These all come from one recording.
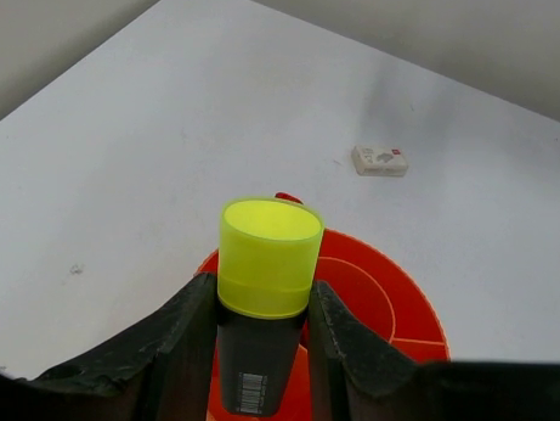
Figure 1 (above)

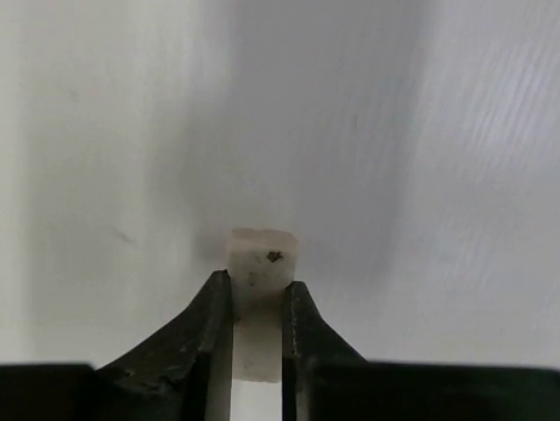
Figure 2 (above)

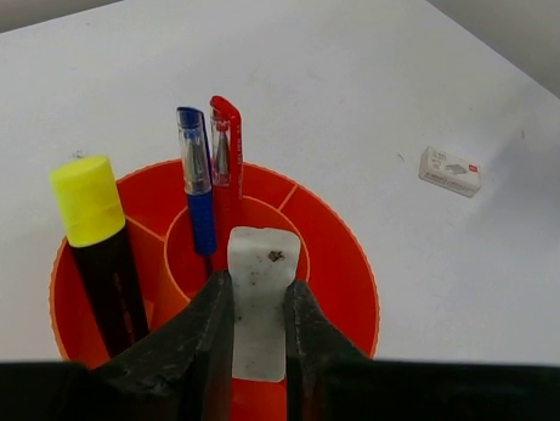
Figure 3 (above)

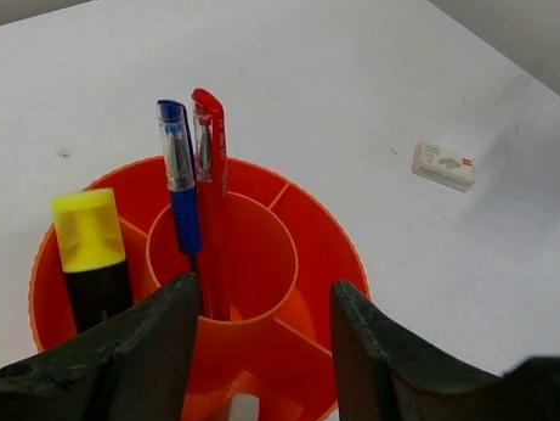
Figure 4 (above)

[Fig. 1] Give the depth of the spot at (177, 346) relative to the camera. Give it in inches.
Approximately 4 in.
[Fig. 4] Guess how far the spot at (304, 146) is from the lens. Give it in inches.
Approximately 16 in.
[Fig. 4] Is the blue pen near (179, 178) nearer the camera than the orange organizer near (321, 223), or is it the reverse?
The blue pen is closer to the camera.
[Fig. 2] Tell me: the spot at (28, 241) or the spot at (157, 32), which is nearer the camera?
The spot at (157, 32) sits closer.
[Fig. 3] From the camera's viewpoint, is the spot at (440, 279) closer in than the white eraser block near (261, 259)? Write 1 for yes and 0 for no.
0
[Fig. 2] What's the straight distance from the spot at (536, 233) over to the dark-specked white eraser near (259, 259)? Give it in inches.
It comes to 4 in.
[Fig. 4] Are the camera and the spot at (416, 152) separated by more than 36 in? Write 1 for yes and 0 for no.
0
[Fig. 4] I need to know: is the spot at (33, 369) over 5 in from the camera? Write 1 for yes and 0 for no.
0
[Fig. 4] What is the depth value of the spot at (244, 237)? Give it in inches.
I'd estimate 8 in.
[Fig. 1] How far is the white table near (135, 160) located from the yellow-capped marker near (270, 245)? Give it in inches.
About 14 in apart.
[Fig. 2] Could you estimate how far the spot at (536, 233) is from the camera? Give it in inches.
Estimated at 6 in.
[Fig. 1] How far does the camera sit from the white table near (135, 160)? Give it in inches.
17 in or so.
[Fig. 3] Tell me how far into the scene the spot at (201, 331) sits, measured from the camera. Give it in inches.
Somewhere near 4 in.
